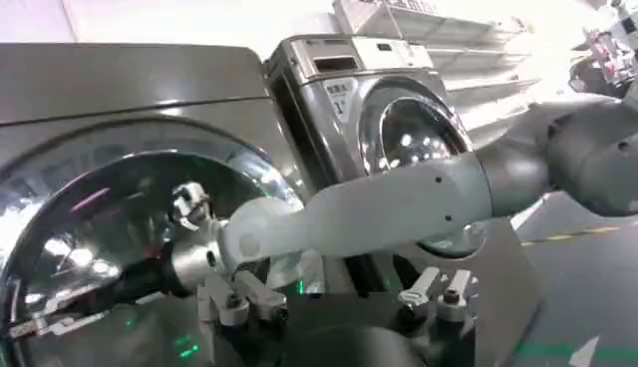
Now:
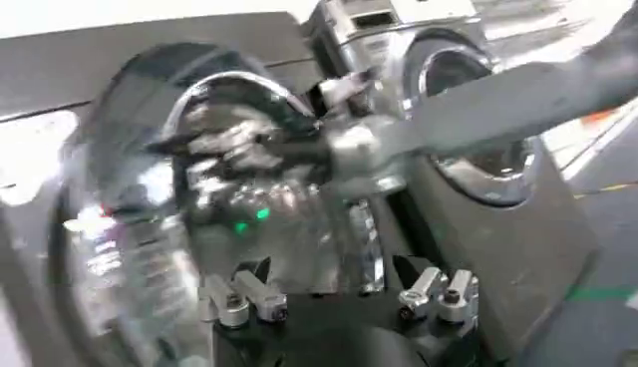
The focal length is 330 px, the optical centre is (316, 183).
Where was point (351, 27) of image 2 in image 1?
[313, 69]
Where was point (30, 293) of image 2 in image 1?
out of view
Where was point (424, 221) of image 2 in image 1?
[375, 271]
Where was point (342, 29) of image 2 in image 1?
[303, 70]
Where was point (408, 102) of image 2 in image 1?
[366, 146]
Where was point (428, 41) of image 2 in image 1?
[387, 89]
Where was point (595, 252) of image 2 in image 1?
[540, 305]
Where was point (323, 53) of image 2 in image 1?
[283, 92]
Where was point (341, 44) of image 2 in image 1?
[301, 84]
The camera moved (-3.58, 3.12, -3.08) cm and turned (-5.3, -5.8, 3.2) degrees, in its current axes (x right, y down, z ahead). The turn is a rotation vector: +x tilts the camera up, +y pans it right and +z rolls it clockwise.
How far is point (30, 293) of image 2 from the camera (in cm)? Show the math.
Same point in image 1: out of view, so can't triangulate
Estimated depth ≈ 43.9 cm
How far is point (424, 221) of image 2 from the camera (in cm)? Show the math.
Same point in image 1: (375, 271)
Lens distortion: small
Without the rotation = (375, 271) rotated by (5.3, 5.8, -3.2) degrees = (413, 236)
Disparity in y = 236 − 221 = 15 px
Pixels from centre = 236 − 183 = 53 px
Depth = (focal length × move down − pixels from centre × move ahead) ÷ disparity = (330 × 3.12 − 53 × (-3.08)) ÷ 15 = (1029.6 − (-163.24)) ÷ 15 = 1192.84 ÷ 15 = 79.5 cm
